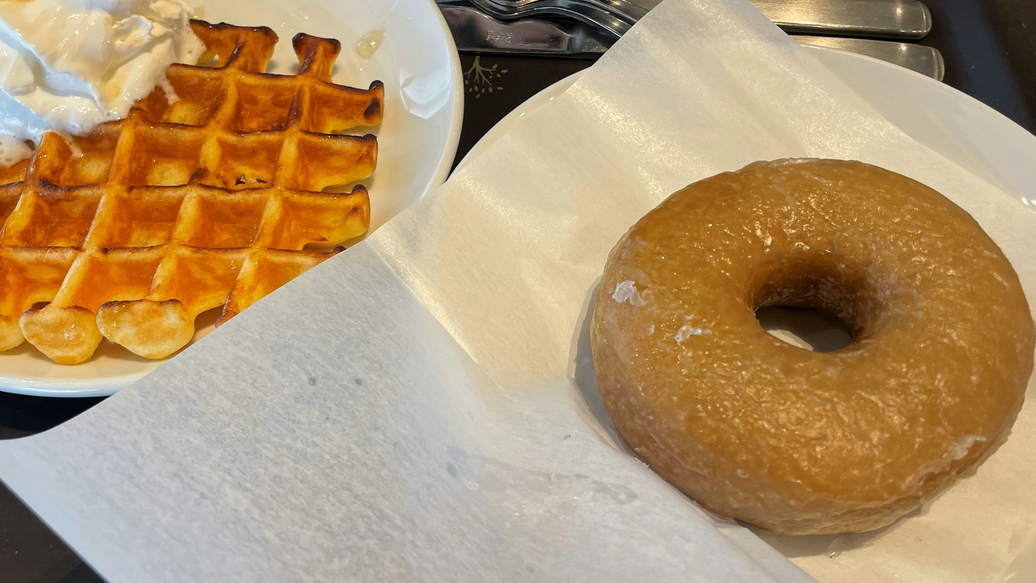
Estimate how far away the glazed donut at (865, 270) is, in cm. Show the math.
Opposite edges: (590, 339), (1035, 339)
Physical size across the view ≈ 8.4 cm
Size in pixels = 1035 − 590 = 445 px
Focal length ≈ 1000 px
Distance from the camera = focal length × physical size / size in pixels = 1000 × 8.4 / 445 = 18.9 cm
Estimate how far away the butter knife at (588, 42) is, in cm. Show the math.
Opposite edges: (448, 27), (943, 55)
Physical size across the view ≈ 15.1 cm
Size in pixels = √((943 − 448)² + (55 − 27)²) = 496 px
Distance from the camera = focal length × physical size / size in pixels = 1000 × 15.1 / 496 = 30.4 cm
